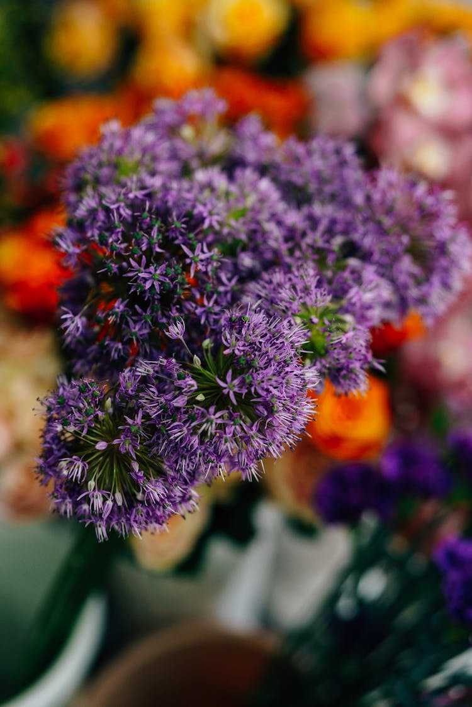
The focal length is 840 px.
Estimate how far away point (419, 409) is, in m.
0.588
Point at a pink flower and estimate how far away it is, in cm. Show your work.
Pixel: (338, 98)
Endpoints: (331, 61), (345, 136)
Apparent span = √((345 − 331)² + (136 − 61)²) = 76 px
Real span ≈ 5.3 cm
Depth = focal length × real span / apparent span = 840 × 5.3 / 76 = 58.6 cm
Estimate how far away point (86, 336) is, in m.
0.332
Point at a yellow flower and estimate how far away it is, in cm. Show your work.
Pixel: (168, 68)
Endpoints: (132, 68), (206, 67)
Apparent span = √((206 − 132)² + (68 − 67)²) = 74 px
Real span ≈ 5.5 cm
Depth = focal length × real span / apparent span = 840 × 5.5 / 74 = 62.4 cm
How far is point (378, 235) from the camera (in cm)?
34.8
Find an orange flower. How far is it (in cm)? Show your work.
Pixel: (74, 122)
Endpoints: (33, 138), (128, 102)
Apparent span = √((128 − 33)² + (138 − 102)²) = 102 px
Real span ≈ 6.7 cm
Depth = focal length × real span / apparent span = 840 × 6.7 / 102 = 55.2 cm
